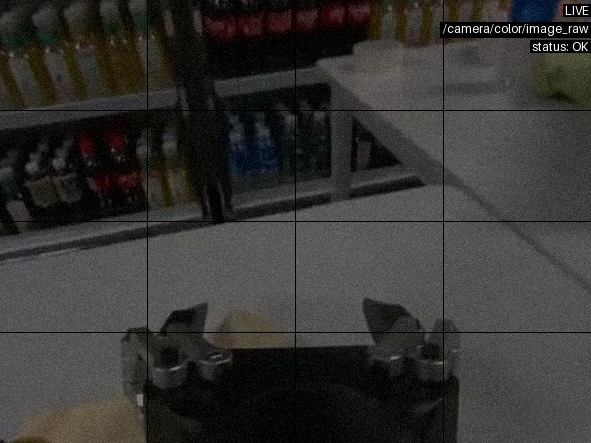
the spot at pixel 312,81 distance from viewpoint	1058 mm
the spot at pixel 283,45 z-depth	1035 mm
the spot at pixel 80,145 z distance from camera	1022 mm
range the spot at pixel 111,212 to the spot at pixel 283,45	656 mm
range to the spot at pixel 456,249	328 mm
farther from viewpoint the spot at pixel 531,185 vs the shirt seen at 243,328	the spot at pixel 531,185
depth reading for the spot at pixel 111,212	1106 mm
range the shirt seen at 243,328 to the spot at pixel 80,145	976 mm
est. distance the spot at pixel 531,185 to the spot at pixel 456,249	145 mm
